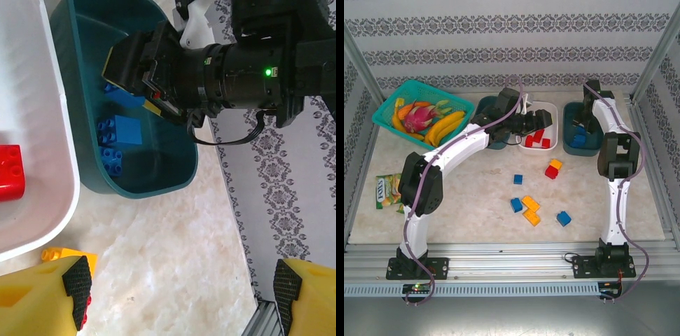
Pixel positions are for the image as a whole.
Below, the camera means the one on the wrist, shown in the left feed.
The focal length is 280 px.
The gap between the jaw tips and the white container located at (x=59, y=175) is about 0.18 m.
